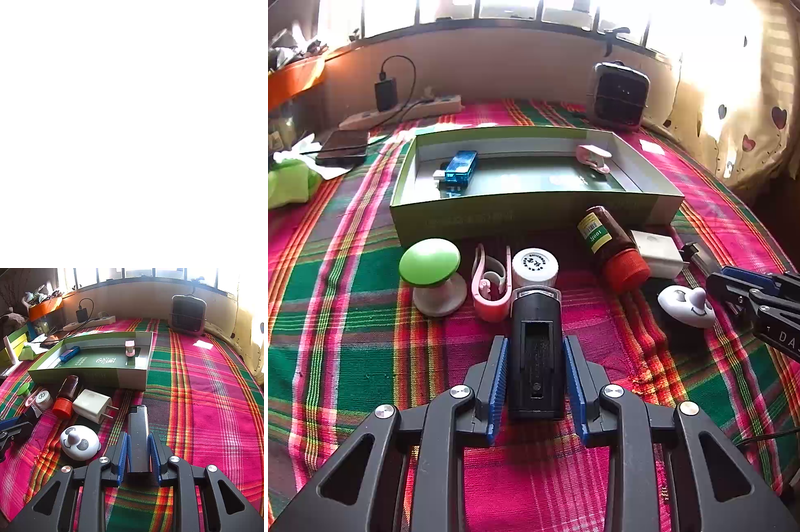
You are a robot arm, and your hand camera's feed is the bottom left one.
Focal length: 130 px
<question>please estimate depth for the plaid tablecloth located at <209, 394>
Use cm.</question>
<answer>16.4 cm</answer>
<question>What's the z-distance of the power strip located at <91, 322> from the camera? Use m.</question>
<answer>0.448 m</answer>
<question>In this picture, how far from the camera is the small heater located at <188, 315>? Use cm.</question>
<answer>29.3 cm</answer>
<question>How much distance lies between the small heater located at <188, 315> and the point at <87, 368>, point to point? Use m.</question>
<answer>0.343 m</answer>
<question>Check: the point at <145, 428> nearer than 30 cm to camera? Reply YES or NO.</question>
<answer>YES</answer>
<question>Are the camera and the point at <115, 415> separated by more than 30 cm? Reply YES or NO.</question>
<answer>NO</answer>
